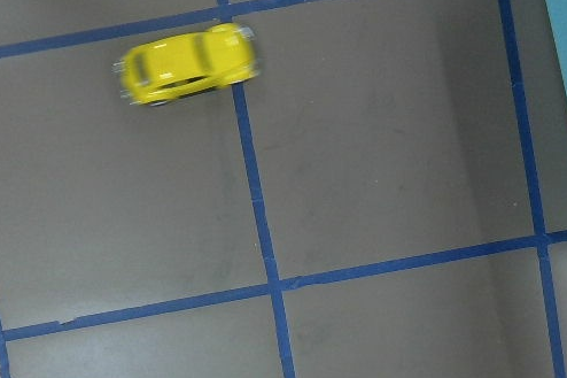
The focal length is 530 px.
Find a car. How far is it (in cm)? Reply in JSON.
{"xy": [179, 66], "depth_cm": 42.7}
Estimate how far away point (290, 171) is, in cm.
46.5
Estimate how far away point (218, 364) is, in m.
0.475
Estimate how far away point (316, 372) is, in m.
0.477
